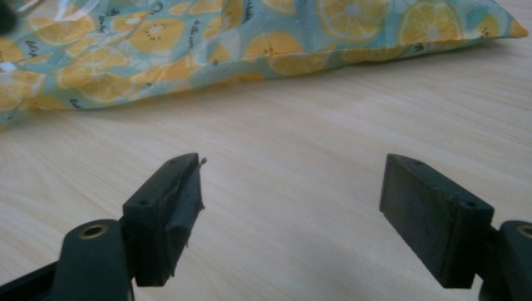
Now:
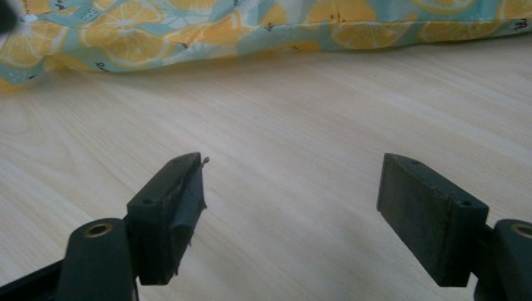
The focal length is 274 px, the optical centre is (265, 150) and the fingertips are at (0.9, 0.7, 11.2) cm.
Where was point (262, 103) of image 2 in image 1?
[216, 126]
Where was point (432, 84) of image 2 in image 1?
[358, 100]
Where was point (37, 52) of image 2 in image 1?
[17, 96]
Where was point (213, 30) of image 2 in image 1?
[173, 69]
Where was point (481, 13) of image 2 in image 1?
[386, 40]
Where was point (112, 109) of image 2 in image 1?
[83, 140]
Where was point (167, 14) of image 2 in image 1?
[132, 57]
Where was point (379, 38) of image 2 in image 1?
[309, 64]
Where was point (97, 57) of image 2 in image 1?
[72, 96]
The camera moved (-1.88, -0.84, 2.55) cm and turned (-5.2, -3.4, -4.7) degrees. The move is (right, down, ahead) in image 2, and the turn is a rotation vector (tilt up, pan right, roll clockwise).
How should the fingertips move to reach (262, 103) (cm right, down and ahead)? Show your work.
Same point in image 1: (216, 126)
Lens distortion: small
Without the rotation = (216, 126) rotated by (5.2, 3.4, 4.7) degrees = (235, 98)
Disparity in x = 235 - 262 = -27 px
Pixels from centre = 235 - 265 = -30 px
Depth = (focal length × move right - pixels from centre × move ahead) / disparity = (274 × (-1.88) - (-30) × 2.55) / (-27) = (-515.12 - (-76.5)) / (-27) = -438.62 / (-27) = 16.2 cm
Right of the camera = (x - centre x) × depth / focal length = (262 - 265) × 16.2 / 274 = -0.2 cm
Down from the camera = (y - centre y) × depth / focal length = (103 - 150) × 16.2 / 274 = -2.8 cm
From the fingertips = (right, down, depth) - fingertips = (-0.2, -2.8, 16.2) - (0.9, 0.7, 11.2) = (-1.1, -3.5, 5.0) cm
Between the fingers? no
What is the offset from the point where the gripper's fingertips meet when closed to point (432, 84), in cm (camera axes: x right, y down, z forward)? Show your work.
Same point in image 1: (358, 100)
Lens distortion: small
Without the rotation = (358, 100) rotated by (5.2, 3.4, 4.7) degrees = (384, 81)
Disparity in x = 384 - 432 = -48 px
Pixels from centre = 384 - 265 = 119 px
Depth = (focal length × move right - pixels from centre × move ahead) / disparity = (274 × (-1.88) - 119 × 2.55) / (-48) = (-515.12 - 303.45) / (-48) = -818.57 / (-48) = 17.1 cm
Right of the camera = (x - centre x) × depth / focal length = (432 - 265) × 17.1 / 274 = 10.4 cm
Down from the camera = (y - centre y) × depth / focal length = (84 - 150) × 17.1 / 274 = -4.1 cm
From the fingertips = (right, down, depth) - fingertips = (10.4, -4.1, 17.1) - (0.9, 0.7, 11.2) = (9.5, -4.8, 5.9) cm
Between the fingers? no
